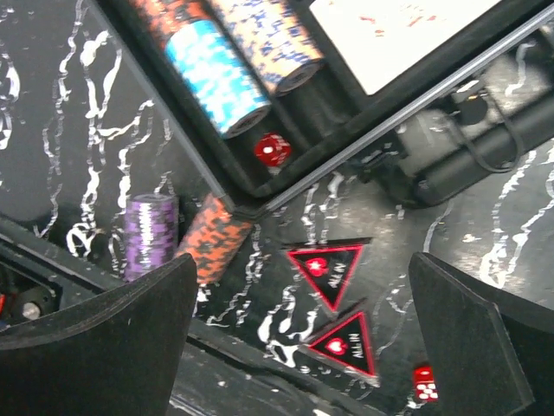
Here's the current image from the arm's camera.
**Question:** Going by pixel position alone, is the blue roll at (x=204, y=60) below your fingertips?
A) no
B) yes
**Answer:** A)

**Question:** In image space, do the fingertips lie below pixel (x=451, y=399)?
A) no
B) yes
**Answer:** A)

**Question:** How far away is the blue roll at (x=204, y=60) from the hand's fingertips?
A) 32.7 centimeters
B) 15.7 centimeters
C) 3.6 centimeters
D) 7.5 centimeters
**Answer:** B)

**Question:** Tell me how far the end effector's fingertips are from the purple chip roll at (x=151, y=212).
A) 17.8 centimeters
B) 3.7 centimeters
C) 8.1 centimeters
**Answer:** A)

